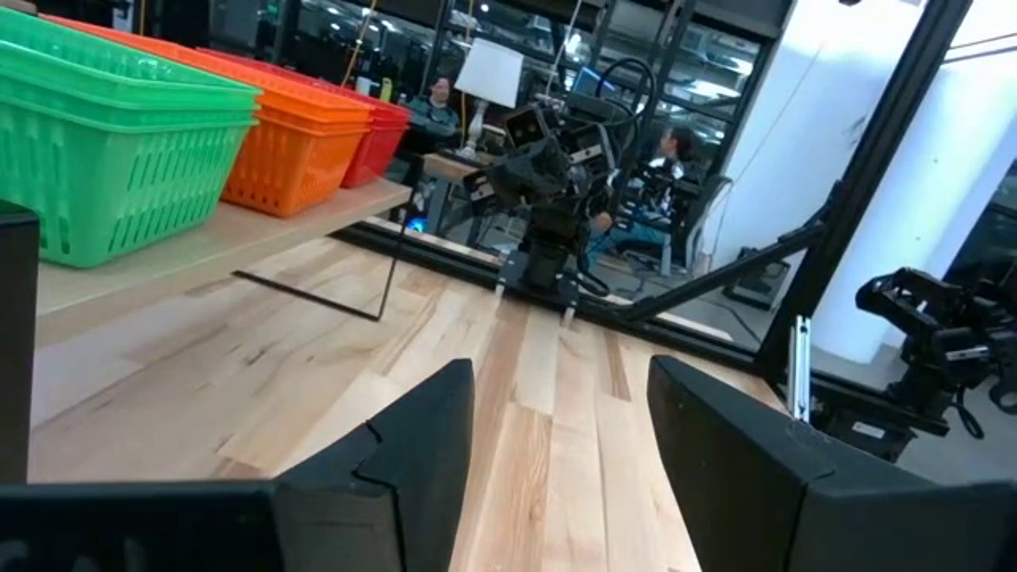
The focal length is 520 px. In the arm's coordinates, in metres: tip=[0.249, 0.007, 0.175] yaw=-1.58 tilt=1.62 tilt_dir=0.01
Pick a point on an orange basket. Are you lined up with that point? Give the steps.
Orange basket: pixel (297, 150)
Where the gripper would land if lowered straight down: below the image
Gap right in the image ≈ -0.142 m
Gap up in the image ≈ 0.208 m
Image right, in the arm's axes = (cos(yaw), sin(yaw)) = (cos(-1.58), sin(-1.58)) = (-0.009, -1.000)
Image up, in the arm's axes = (-sin(yaw), cos(yaw)) = (1.000, -0.009)
Move = gap right × image right + gap up × image up = -0.142 × (-0.009, -1.000) + 0.208 × (1.000, -0.009) = (0.209, 0.140) m
Goal = tip + move = (0.249, 0.007) + (0.209, 0.140) = (0.458, 0.147) m
Length of the move = √(0.209² + 0.140²) = 0.252 m
Lined up (within 0.02 m)? 0.252 ≥ 0.02, so no
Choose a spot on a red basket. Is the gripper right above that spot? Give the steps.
Red basket: pixel (390, 116)
Where the gripper would land if lowered straight down: below the image
Gap right in the image ≈ -0.136 m
Gap up in the image ≈ 0.382 m
Image right, in the arm's axes = (cos(yaw), sin(yaw)) = (cos(-1.58), sin(-1.58)) = (-0.009, -1.000)
Image up, in the arm's axes = (-sin(yaw), cos(yaw)) = (1.000, -0.009)
Move = gap right × image right + gap up × image up = -0.136 × (-0.009, -1.000) + 0.382 × (1.000, -0.009) = (0.383, 0.133) m
Goal = tip + move = (0.249, 0.007) + (0.383, 0.133) = (0.632, 0.140) m
Length of the move = √(0.383² + 0.133²) = 0.405 m
Lined up (within 0.02 m)? 0.405 ≥ 0.02, so no
